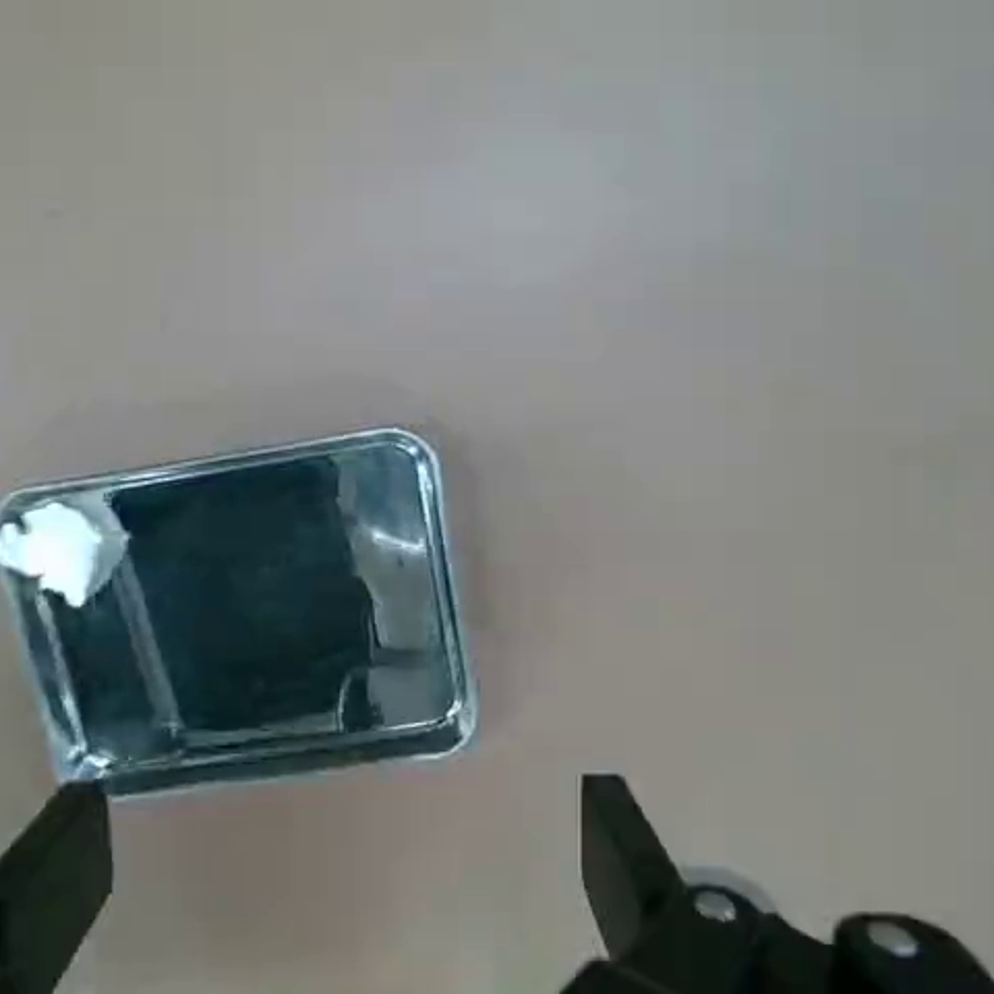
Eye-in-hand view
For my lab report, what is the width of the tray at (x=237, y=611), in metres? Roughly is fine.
0.26 metres.
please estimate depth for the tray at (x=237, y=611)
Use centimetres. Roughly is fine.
48 centimetres.
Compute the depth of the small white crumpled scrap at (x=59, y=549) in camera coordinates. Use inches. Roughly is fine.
19 inches.
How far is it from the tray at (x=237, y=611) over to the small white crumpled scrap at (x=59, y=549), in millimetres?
112 millimetres.
